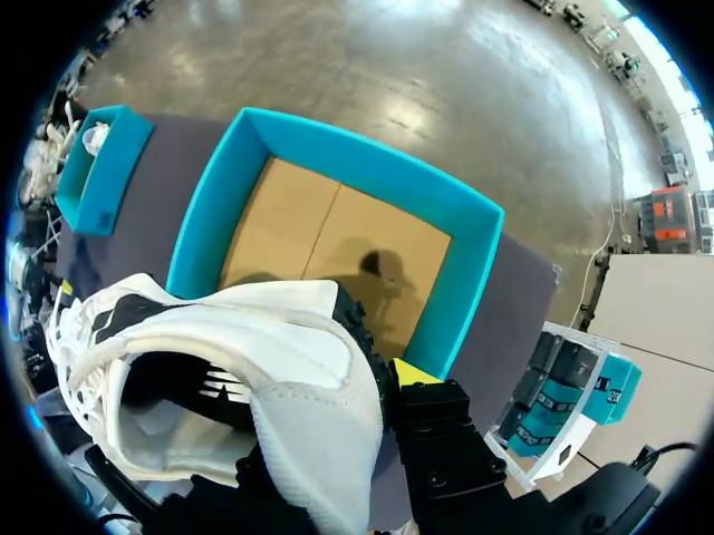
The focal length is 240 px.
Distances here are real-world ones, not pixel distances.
**Work out how far pixel column 260, row 95 is from pixel column 436, row 120. Don't use digits.**
one hundred fourteen centimetres

**Tell me which of pixel column 267, row 196 and pixel column 209, row 204 is more distant from the lens.**
pixel column 267, row 196

**Let me know the depth of pixel column 436, row 120. Don't use digits.**
one hundred nineteen centimetres

**How far does the camera sit from pixel column 540, row 409? Don't use digits.**
eighty-five centimetres

**How far is pixel column 533, row 272 from where the picture was taken? Don't use digits.**
forty-three centimetres

**Next: pixel column 260, row 95 or pixel column 204, row 120, which is closer to the camera?**
pixel column 204, row 120

**Roughly how far is pixel column 209, row 204 from pixel column 533, row 272 in the actual scene? Don't use digits.**
sixty-one centimetres

